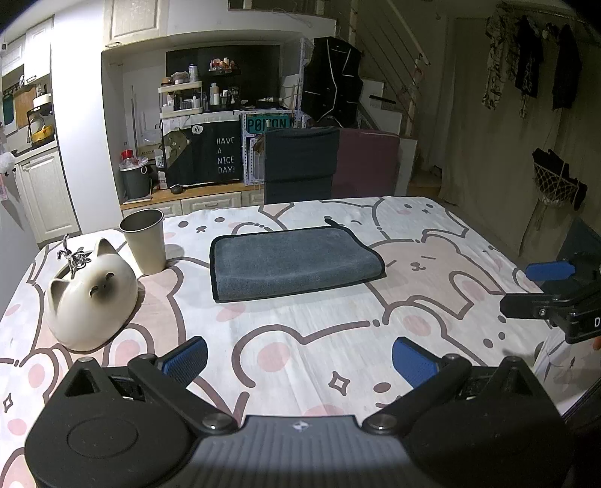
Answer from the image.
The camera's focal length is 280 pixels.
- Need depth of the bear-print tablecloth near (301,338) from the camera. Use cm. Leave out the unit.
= 39.3
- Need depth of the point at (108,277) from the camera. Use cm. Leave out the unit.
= 34.3
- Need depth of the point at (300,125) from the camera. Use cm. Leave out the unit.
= 192.1
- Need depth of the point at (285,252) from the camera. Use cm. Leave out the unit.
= 53.9
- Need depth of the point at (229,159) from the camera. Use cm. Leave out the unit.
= 202.0
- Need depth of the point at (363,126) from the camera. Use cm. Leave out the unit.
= 206.6
